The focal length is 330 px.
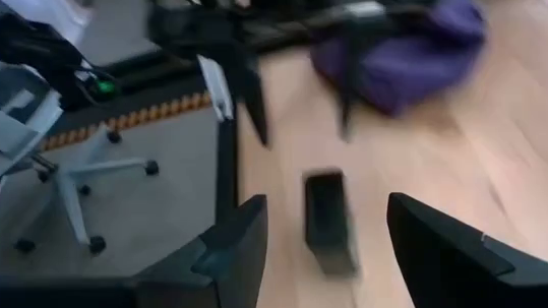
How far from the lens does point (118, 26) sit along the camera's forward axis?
253.9 centimetres

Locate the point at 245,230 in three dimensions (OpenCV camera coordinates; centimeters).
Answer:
(-0.7, 1.9, 8.1)

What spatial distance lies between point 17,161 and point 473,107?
148.6 centimetres

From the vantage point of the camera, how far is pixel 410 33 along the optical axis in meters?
0.355

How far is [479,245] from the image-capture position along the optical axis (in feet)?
0.216

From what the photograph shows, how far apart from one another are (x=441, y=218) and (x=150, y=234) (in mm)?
1448

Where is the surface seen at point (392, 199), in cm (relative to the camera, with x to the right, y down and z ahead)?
(3.7, 1.4, 10.1)

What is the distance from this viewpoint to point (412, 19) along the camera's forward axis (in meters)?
0.220

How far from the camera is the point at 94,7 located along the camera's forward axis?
115.60 inches

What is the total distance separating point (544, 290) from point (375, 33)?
0.174 m

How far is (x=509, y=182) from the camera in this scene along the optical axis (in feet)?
0.929

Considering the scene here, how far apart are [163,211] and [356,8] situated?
138.2cm

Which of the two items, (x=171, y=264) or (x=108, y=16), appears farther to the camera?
(x=108, y=16)

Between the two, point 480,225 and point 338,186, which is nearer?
point 338,186

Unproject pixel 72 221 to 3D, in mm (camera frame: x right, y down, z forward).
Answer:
(-854, 286, 1441)

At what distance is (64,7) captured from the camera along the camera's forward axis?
280.9 centimetres

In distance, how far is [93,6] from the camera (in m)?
2.964

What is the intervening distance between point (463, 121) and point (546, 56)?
5.28 inches

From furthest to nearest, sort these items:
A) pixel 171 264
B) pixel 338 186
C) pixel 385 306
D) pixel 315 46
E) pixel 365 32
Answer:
pixel 315 46, pixel 385 306, pixel 338 186, pixel 365 32, pixel 171 264

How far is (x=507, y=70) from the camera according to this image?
0.353 m

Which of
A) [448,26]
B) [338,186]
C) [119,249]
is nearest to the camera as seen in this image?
[338,186]

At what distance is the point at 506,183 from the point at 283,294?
0.743ft

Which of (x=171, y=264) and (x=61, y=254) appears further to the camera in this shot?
(x=61, y=254)
